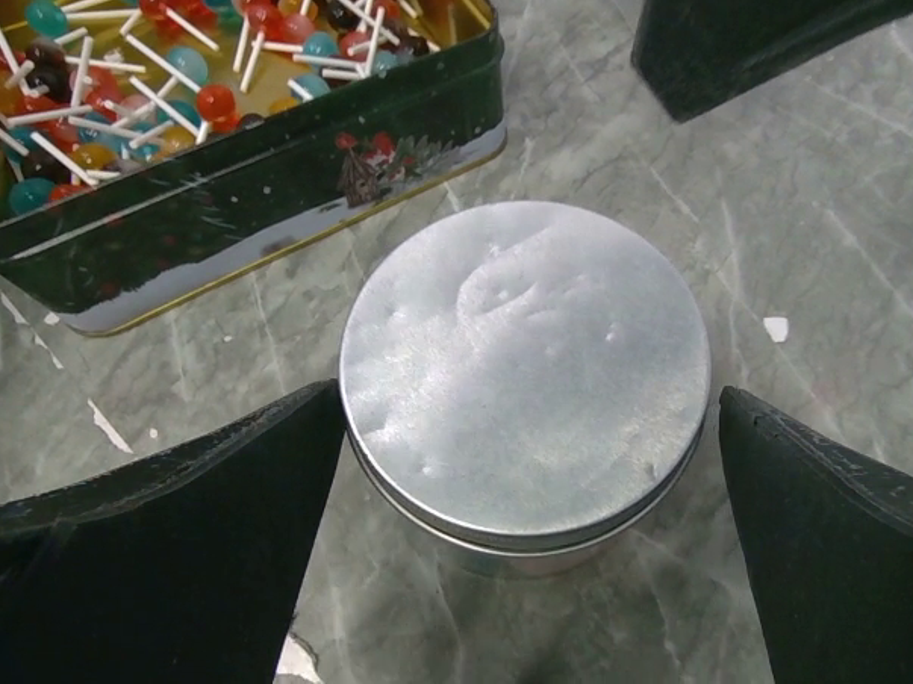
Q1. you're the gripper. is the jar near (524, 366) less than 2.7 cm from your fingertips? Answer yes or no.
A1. Yes.

